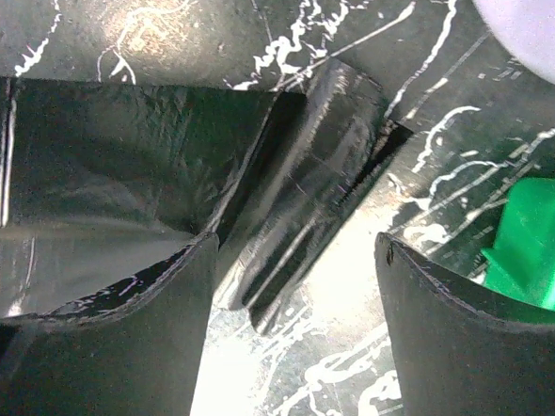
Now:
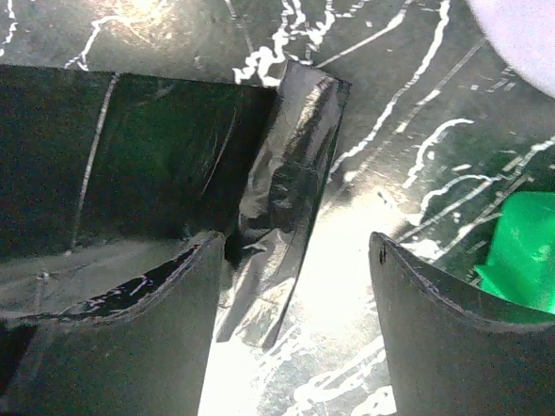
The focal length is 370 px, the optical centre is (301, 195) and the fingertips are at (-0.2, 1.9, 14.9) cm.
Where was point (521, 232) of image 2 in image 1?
[528, 219]
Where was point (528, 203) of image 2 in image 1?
[534, 190]
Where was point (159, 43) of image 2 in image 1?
[186, 33]
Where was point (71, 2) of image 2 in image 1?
out of view
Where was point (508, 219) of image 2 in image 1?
[515, 205]
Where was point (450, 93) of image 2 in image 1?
[457, 81]
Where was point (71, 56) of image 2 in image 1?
[107, 45]
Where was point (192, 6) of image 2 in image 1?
out of view
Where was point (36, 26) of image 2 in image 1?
[77, 17]
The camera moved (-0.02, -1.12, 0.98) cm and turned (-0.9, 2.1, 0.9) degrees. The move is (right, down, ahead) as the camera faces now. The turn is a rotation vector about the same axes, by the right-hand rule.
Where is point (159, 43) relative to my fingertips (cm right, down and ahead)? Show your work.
Same point in image 1: (186, 33)
Lens distortion: small
Corrected for the turn = (186, 33) rotated by (0.9, -2.1, -0.9) degrees = (167, 26)
Parallax in y = 26 - 43 = -17 px
Pixels from centre = 26 - 195 = -169 px
Depth = (focal length * move down - pixels from centre * move ahead) / parallax = (370 * (-1.12) - (-169) * 0.98) / (-17) = (-414.4 - (-165.62)) / (-17) = -248.78 / (-17) = 14.6 cm
Right of the camera = (x - centre x) * depth / focal length = (159 - 301) * 14.6 / 370 = -5.6 cm
Down from the camera = (y - centre y) * depth / focal length = (43 - 195) * 14.6 / 370 = -6.0 cm
Offset = (right, down, depth) - fingertips = (-5.6, -6.0, 14.6) - (-0.2, 1.9, 14.9) = (-5.4, -7.9, -0.3) cm
Between the fingers? no
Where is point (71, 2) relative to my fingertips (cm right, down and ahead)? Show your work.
Same point in image 1: out of view, so can't triangulate
Estimated depth ≈ 13.3 cm
Right of the camera = (x - centre x) * depth / focal length = (71 - 301) * 13.3 / 370 = -8.3 cm
Down from the camera = (y - centre y) * depth / focal length = (2 - 195) * 13.3 / 370 = -6.9 cm
Offset = (right, down, depth) - fingertips = (-8.3, -6.9, 13.3) - (-0.2, 1.9, 14.9) = (-8.1, -8.8, -1.6) cm
Between the fingers? no
